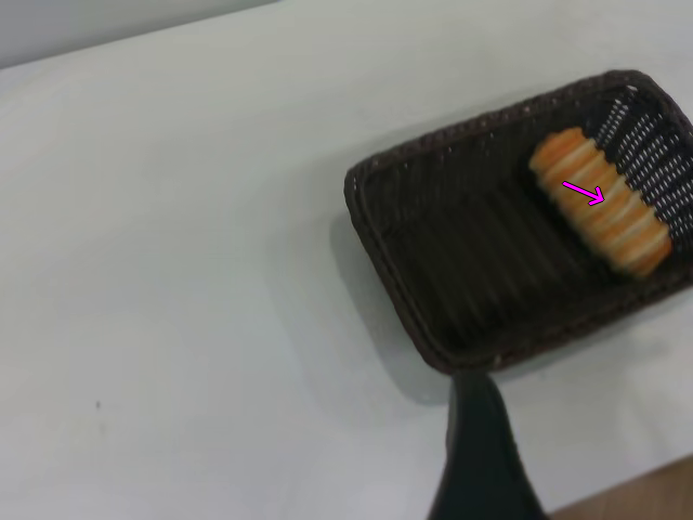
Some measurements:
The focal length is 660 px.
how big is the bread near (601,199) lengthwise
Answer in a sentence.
The actual length of the bread near (601,199) is close to 0.145m.
